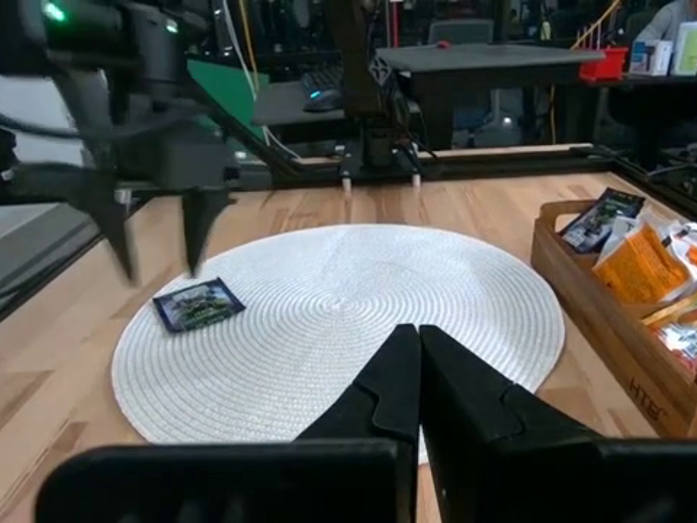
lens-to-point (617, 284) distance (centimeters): 34.4
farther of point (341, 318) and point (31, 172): point (341, 318)
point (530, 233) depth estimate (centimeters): 53.7
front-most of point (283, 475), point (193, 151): point (283, 475)
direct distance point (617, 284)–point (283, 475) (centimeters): 37.4
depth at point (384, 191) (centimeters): 70.8
